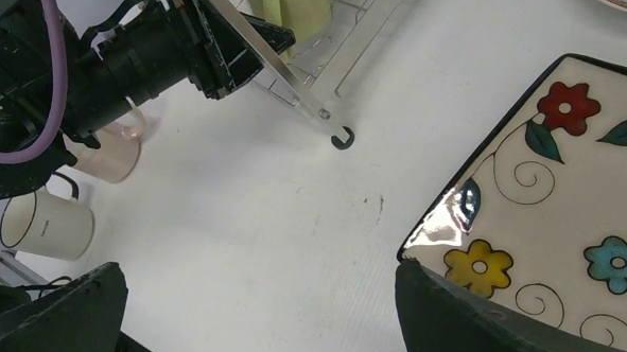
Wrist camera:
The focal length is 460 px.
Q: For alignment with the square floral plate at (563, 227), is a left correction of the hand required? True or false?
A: false
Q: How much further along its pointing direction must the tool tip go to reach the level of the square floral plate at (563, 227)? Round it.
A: 5 in
